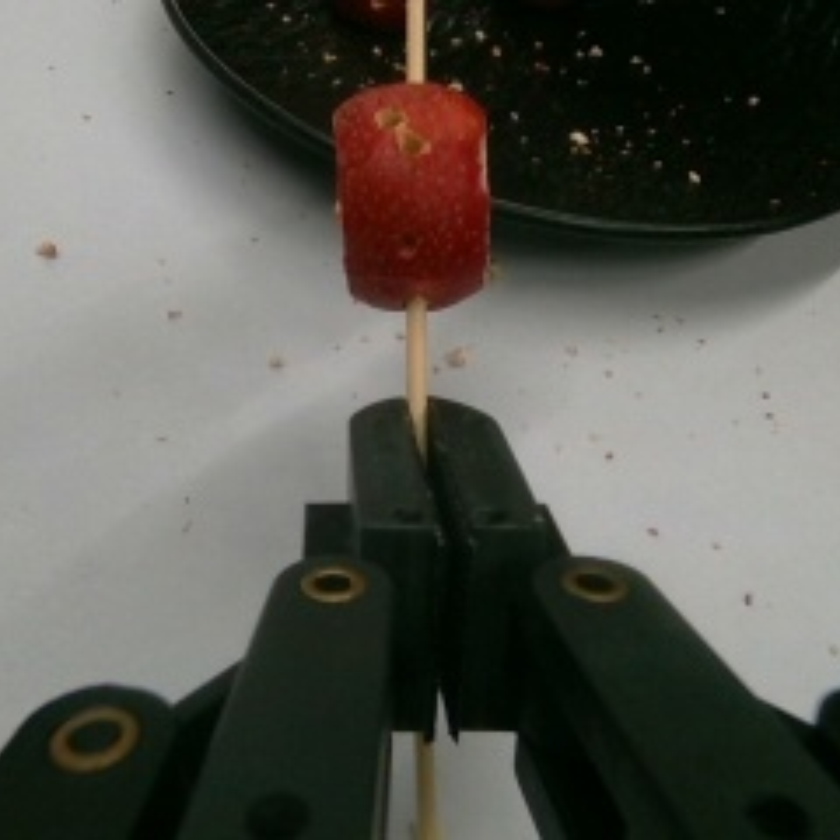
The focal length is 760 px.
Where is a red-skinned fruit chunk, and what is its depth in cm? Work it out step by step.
Position in the image: (411, 127)
Endpoints: (407, 84), (417, 294)
Size in pixels = √((417 − 407)² + (294 − 84)²) = 210 px
Real size ≈ 2.4 cm
Depth = focal length × real size ÷ size in pixels = 760 × 2.4 ÷ 210 = 8.7 cm
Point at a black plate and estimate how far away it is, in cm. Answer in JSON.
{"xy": [705, 117], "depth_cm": 20.0}
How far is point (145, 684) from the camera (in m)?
0.115
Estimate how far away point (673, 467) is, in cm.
14.8
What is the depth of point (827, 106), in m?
0.199
